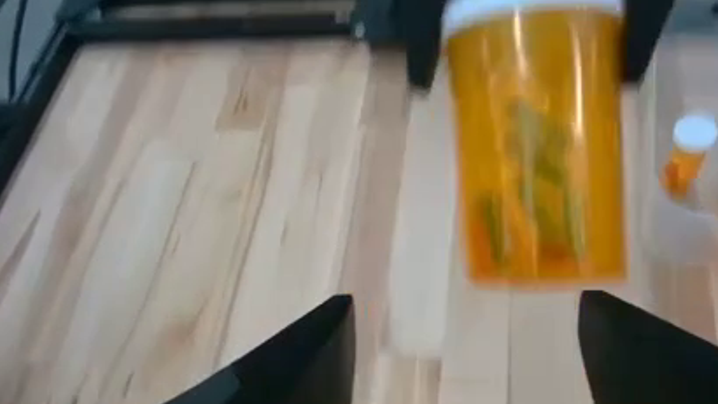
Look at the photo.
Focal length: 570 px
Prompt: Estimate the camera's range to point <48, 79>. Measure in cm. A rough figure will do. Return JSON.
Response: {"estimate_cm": 59}

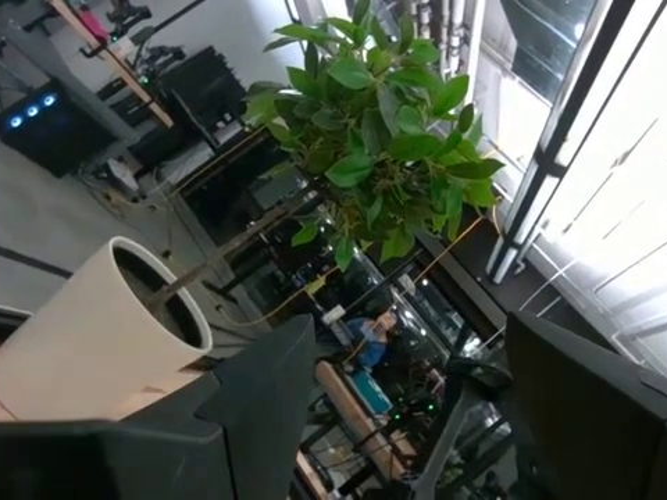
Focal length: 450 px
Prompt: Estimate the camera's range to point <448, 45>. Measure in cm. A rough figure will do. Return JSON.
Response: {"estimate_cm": 349}

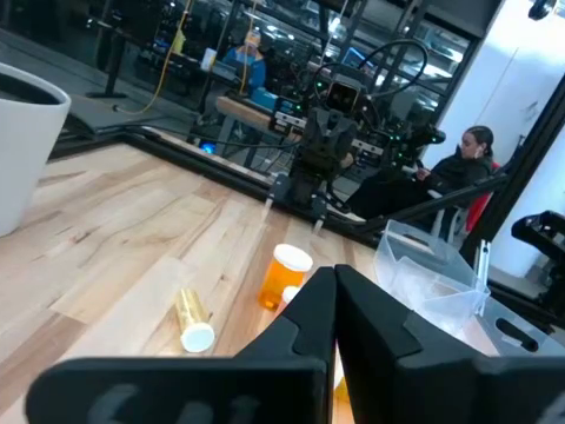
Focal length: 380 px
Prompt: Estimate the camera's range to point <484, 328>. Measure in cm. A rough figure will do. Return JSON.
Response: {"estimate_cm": 61}

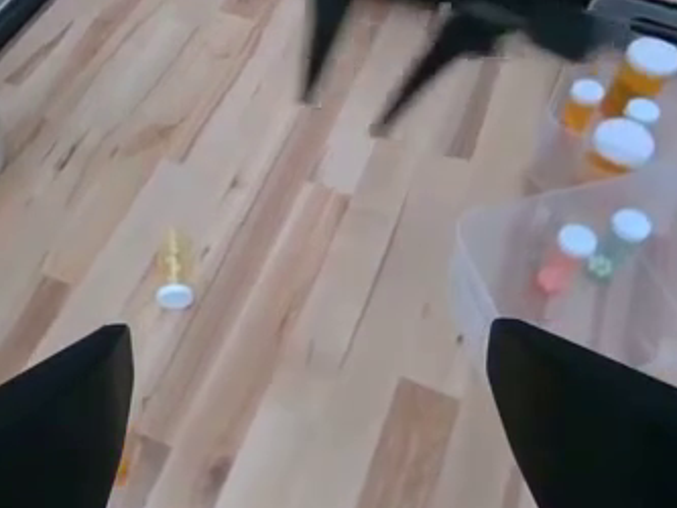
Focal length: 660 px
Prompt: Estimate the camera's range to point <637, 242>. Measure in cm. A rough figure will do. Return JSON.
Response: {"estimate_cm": 53}

